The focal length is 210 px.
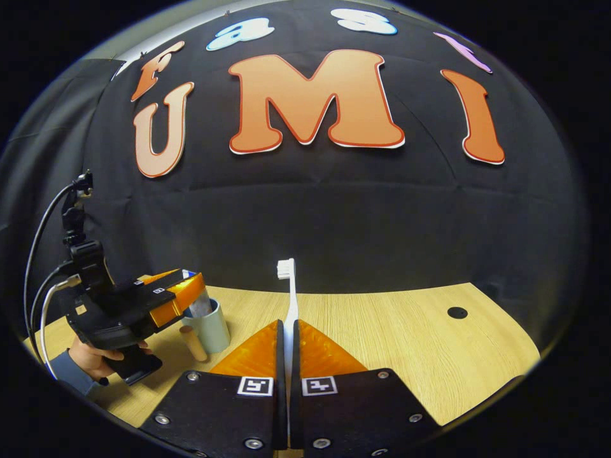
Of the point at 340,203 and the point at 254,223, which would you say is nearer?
the point at 340,203

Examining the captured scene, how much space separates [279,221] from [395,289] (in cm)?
35.5

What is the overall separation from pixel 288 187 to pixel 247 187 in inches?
3.71

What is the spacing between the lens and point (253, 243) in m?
0.48

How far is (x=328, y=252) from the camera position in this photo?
463 mm

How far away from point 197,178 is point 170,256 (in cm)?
30.7

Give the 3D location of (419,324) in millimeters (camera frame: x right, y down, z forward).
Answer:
(247, 222, 335)

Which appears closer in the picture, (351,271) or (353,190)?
(353,190)

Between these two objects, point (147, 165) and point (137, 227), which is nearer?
point (147, 165)

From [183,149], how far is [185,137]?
0.126 ft

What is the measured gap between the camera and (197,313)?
0.27m

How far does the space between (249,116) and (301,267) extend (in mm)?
423

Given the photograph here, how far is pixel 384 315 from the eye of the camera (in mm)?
389

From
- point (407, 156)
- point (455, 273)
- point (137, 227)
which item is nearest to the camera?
point (407, 156)

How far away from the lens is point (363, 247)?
0.45 metres

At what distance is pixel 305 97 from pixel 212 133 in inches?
9.26

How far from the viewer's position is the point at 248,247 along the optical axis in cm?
48.7

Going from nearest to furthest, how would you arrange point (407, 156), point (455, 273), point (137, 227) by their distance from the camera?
1. point (407, 156)
2. point (455, 273)
3. point (137, 227)

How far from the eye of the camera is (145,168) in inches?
17.93

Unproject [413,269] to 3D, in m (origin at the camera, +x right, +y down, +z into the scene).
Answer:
(0.272, 0.110, 0.447)

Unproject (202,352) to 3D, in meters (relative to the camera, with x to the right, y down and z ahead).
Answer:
(-0.163, 0.233, 0.243)

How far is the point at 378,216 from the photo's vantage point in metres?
0.42

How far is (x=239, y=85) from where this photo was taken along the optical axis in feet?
1.14
